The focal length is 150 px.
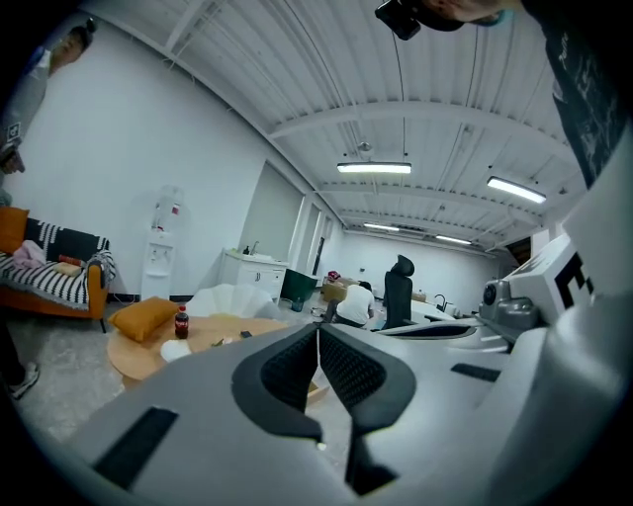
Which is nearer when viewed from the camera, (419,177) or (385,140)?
(385,140)

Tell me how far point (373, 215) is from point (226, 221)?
4.08 m

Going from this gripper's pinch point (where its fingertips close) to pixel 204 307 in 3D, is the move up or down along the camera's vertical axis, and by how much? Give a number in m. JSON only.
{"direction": "down", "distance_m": 0.447}

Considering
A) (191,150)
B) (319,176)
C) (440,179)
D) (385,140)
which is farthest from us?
(319,176)

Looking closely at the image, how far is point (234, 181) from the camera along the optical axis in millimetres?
1865

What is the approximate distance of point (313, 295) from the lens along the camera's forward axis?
3976 millimetres

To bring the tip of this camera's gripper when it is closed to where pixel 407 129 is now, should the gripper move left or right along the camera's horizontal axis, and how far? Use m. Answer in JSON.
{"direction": "right", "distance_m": 1.186}

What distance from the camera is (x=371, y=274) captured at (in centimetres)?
478.5

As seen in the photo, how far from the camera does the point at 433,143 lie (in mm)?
1468

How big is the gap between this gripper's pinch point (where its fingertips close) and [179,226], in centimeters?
205.1

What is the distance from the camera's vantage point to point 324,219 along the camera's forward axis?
4.58 meters

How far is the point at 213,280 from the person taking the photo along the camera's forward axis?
1.85 m

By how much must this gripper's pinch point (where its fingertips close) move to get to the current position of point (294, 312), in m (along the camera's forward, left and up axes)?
(2.278, 0.382, -0.945)

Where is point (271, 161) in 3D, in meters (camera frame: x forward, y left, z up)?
(2.364, 0.803, 1.639)

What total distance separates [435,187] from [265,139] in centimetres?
325.5

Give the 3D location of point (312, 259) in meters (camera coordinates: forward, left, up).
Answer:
(4.423, 0.136, -0.184)

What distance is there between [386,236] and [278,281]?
12.909ft

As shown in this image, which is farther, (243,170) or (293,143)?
(293,143)

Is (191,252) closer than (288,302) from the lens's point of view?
Yes

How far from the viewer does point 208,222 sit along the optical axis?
65.62 inches

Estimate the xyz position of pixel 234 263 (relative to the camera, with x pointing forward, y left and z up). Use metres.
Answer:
(1.779, 1.048, -0.130)

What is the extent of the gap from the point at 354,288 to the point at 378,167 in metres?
1.83

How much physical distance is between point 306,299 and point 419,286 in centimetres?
380.4

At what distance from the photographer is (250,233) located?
2.41m

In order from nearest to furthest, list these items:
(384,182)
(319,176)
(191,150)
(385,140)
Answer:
(191,150) → (385,140) → (384,182) → (319,176)

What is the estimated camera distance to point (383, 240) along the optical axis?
15.637 feet

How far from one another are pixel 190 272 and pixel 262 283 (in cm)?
99.6
